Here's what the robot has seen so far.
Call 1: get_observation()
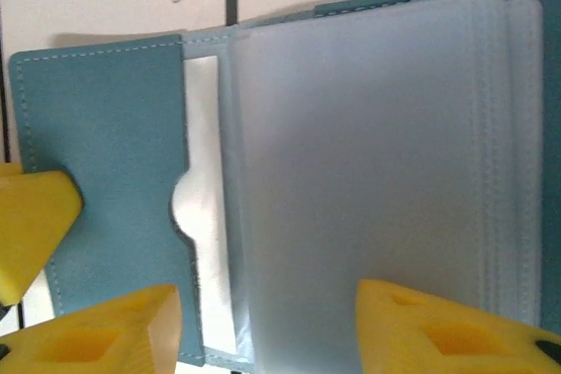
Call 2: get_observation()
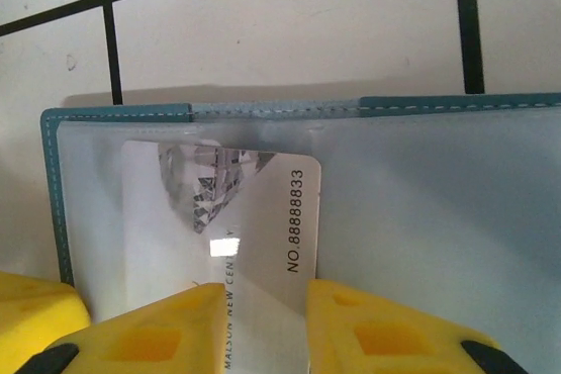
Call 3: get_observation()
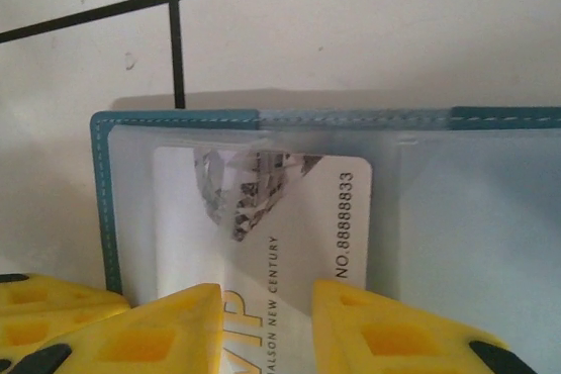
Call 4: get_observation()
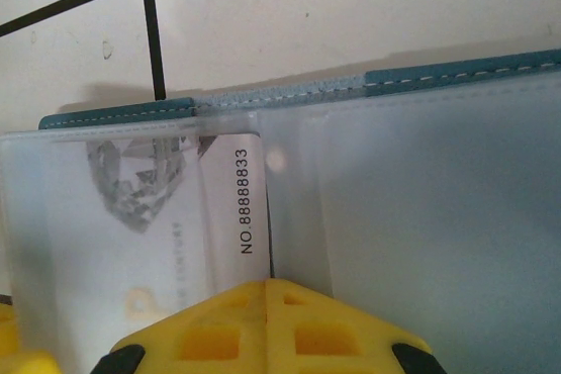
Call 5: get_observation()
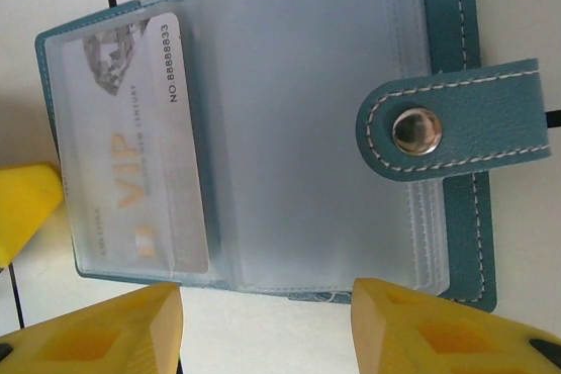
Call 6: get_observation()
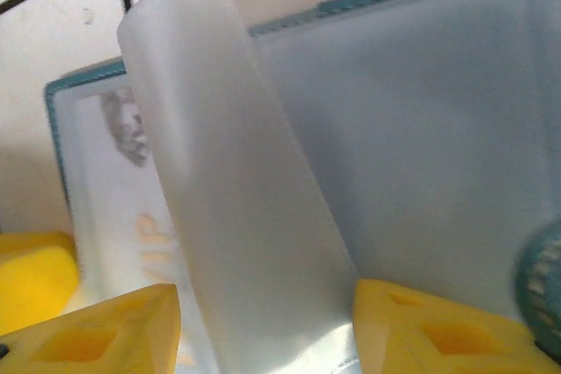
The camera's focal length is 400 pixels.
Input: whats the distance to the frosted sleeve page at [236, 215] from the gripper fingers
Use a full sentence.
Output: From the end effector fingertips to the frosted sleeve page at [236, 215] it is 2.2 cm.
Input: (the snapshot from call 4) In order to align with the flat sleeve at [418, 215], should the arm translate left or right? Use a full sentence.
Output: With the gripper as reference, the flat sleeve at [418, 215] sits to the right.
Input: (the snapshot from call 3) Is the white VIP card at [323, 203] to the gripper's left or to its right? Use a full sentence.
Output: Compared with the jaws, the white VIP card at [323, 203] is off to the right.
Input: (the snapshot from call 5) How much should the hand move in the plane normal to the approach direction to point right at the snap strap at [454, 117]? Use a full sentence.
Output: Lining the jaws up with the snap strap at [454, 117] requires a translation of 3.7 cm to the right and 4.4 cm up.
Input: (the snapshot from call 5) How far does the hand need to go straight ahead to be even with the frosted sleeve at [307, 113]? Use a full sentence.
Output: Ignoring sideways offset, the frosted sleeve at [307, 113] is ahead of the fingertips along the gripper's pointing direction by 3.9 cm.
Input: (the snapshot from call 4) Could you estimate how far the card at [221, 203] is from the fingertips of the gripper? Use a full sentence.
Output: The separation between the fingertips and the card at [221, 203] measures 2.6 cm.
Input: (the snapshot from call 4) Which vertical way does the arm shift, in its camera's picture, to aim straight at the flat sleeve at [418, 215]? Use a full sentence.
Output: The gripper, to aim squarely at the flat sleeve at [418, 215], must move in the image up.
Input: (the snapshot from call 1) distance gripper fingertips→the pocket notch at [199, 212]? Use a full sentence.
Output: The gap between the jaw tips and the pocket notch at [199, 212] is about 4.1 cm.
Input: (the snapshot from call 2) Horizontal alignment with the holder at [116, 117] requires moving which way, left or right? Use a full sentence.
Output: Relative to my fingers, the holder at [116, 117] is on my left.
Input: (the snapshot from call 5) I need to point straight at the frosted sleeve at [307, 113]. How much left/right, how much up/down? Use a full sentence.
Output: You point straight at the frosted sleeve at [307, 113] after moving 1.2 cm to the right and 3.3 cm up.
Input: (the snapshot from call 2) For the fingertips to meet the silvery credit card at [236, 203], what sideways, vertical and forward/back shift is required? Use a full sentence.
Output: Expressed in the hand's own frame, the displacement to the silvery credit card at [236, 203] is 0.7 cm to the left, 1.8 cm up and 1.6 cm forward.
